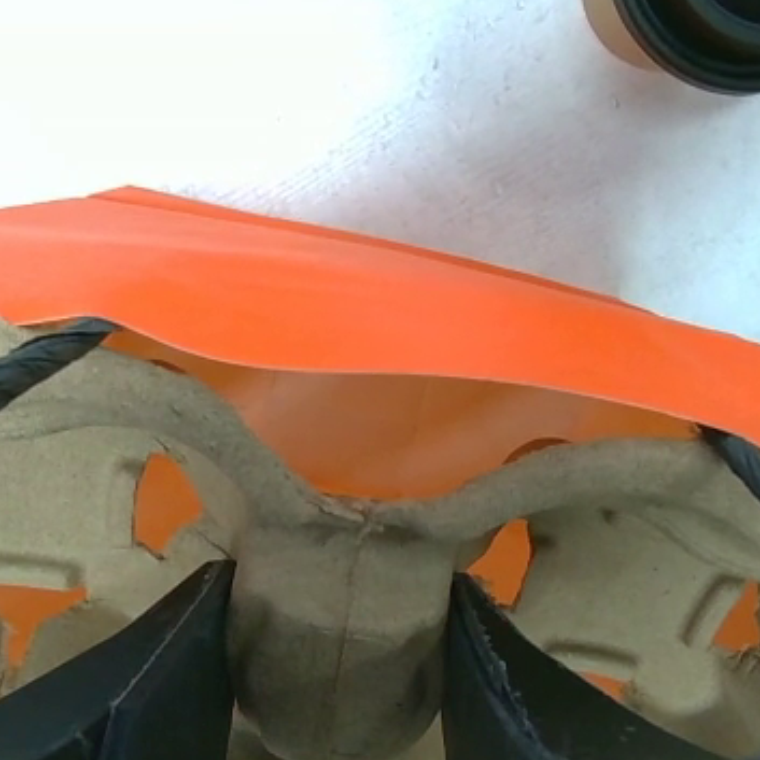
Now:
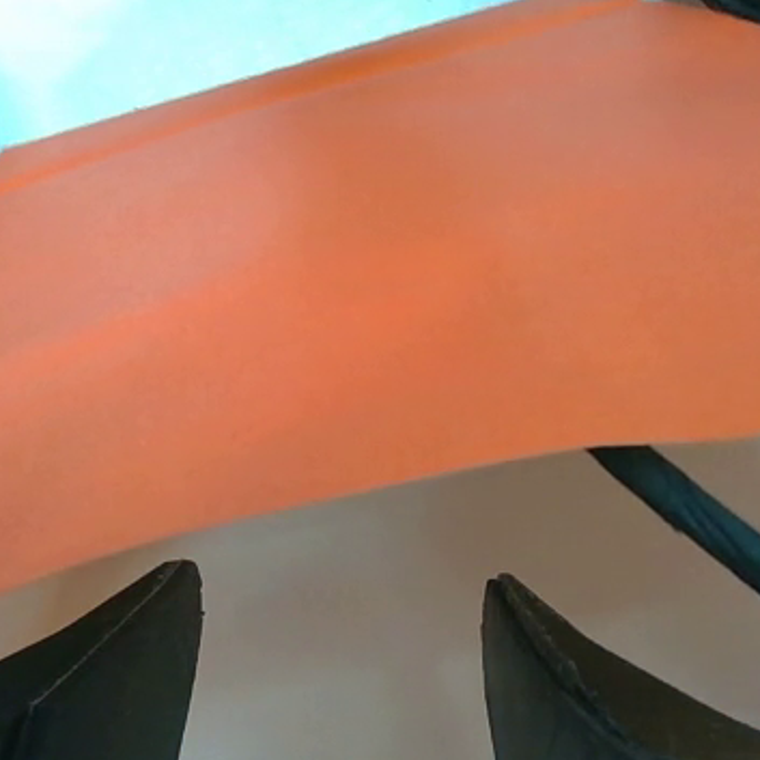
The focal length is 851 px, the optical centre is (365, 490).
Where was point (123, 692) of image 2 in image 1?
on the gripper
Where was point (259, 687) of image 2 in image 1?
hidden
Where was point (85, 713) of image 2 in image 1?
on the gripper
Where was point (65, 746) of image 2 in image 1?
on the gripper
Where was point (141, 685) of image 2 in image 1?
on the gripper
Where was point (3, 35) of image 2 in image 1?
out of view
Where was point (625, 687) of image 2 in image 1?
on the gripper
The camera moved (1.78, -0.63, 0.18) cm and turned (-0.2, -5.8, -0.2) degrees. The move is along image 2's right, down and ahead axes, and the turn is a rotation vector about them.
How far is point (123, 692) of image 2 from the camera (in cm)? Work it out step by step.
Same point in image 1: it moves with the camera, so can't triangulate
Depth ≈ 10.6 cm
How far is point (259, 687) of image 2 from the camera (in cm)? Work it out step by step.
Same point in image 1: hidden, so can't triangulate
Depth ≈ 30.8 cm
